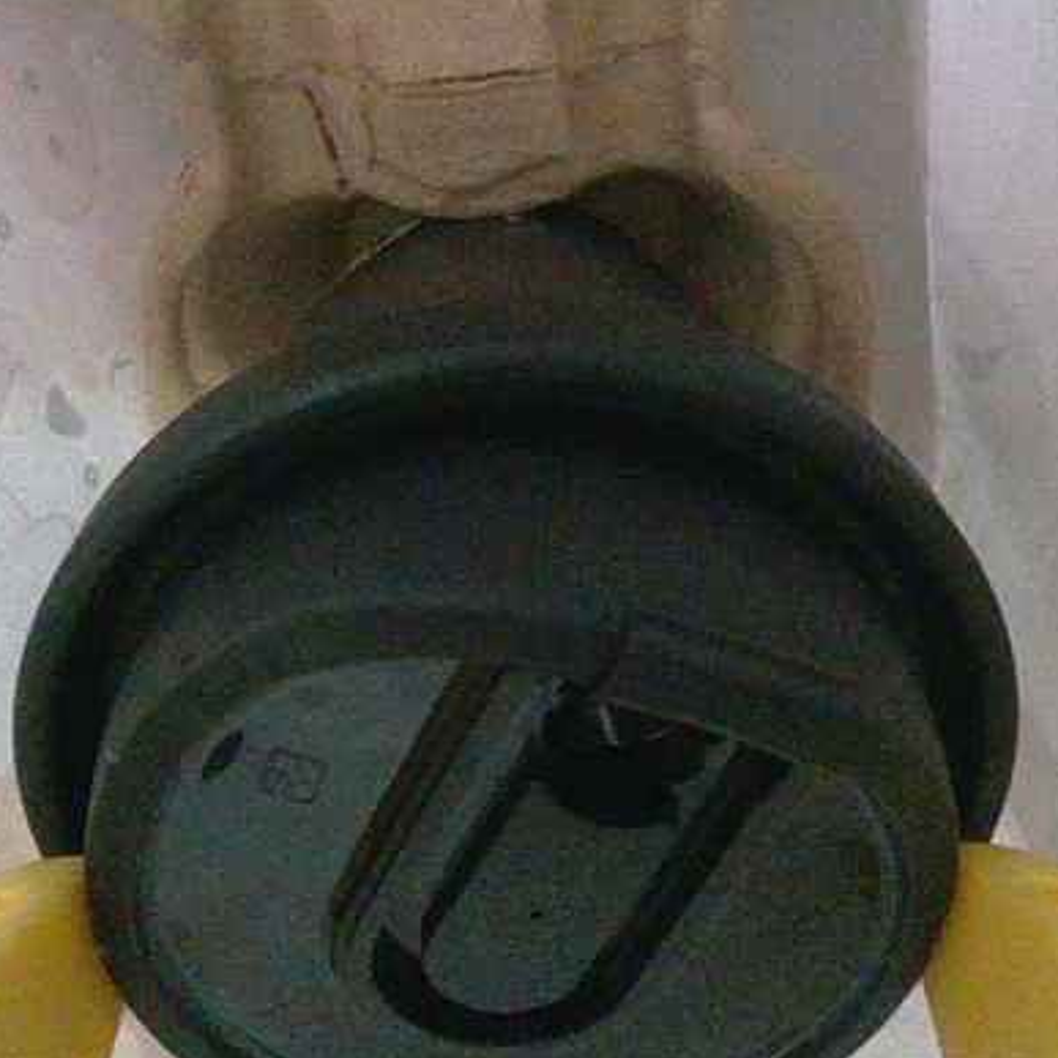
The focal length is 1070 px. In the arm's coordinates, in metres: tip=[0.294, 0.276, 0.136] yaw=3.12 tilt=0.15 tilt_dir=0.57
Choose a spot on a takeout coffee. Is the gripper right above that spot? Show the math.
Takeout coffee: pixel (523, 747)
Spot straight below the gripper: (524, 905)
Gap right in the image ≈ 0.001 m
Gap up in the image ≈ 0.025 m
Image right, in the arm's axes = (cos(yaw), sin(yaw)) = (cos(3.12), sin(3.12)) = (-1.000, 0.022)
Image up, in the arm's axes = (-sin(yaw), cos(yaw)) = (-0.022, -1.000)
Move = gap right × image right + gap up × image up = 0.001 × (-1.000, 0.022) + 0.025 × (-0.022, -1.000) = (-0.002, -0.025) m
Target = tip + move = (0.294, 0.276) + (-0.002, -0.025) = (0.292, 0.251) m
Distance to move = √((-0.002)² + (-0.025)²) = 0.025 m
Lined up (within 0.02 m)? 0.025 ≥ 0.02, so no
